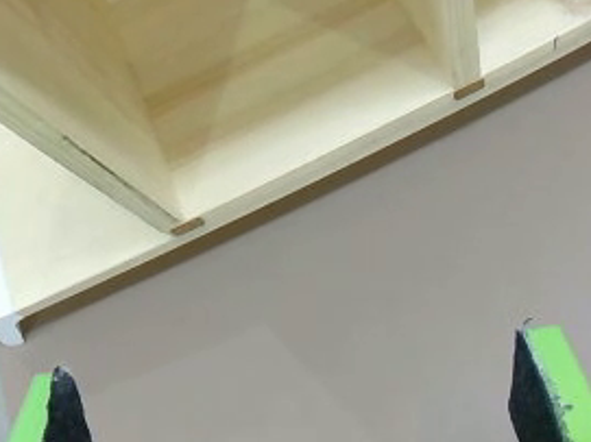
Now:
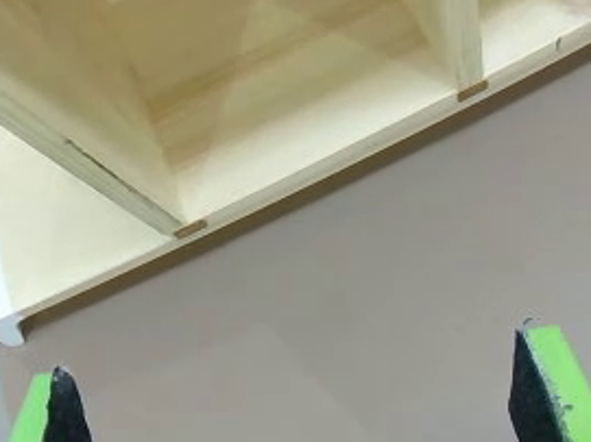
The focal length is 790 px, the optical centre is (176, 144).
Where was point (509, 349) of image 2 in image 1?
[509, 349]
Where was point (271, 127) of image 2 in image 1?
[269, 126]
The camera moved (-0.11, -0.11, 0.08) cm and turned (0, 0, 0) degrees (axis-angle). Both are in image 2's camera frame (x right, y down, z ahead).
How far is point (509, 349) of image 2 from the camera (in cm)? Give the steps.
Match in image 1: (509, 349)
Lens distortion: too large to triangulate
Depth by eye ≈ 44.4 cm
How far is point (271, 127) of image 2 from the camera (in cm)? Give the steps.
Match in image 1: (269, 126)
Lens distortion: small
Without the rotation = (269, 126) rotated by (0, 0, 0) degrees = (269, 126)
Parallax in x = 269 - 271 = -2 px, too small to triangulate
Depth by eye ≈ 48.2 cm
